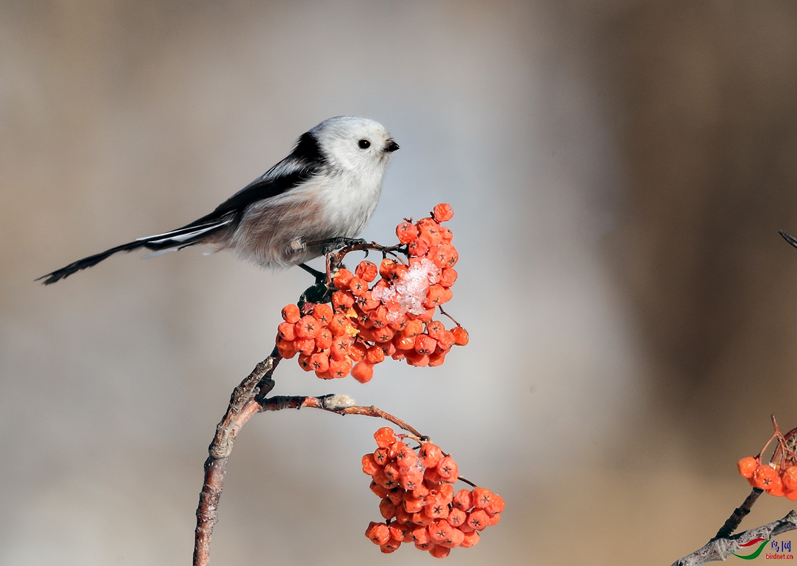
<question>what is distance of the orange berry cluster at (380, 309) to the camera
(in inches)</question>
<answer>11.3 in</answer>
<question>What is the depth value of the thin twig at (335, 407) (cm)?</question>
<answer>30.5 cm</answer>
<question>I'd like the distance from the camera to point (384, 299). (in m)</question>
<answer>0.287 m</answer>
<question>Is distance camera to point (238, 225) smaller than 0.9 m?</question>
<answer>Yes</answer>
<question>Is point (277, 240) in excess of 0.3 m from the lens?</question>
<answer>Yes</answer>
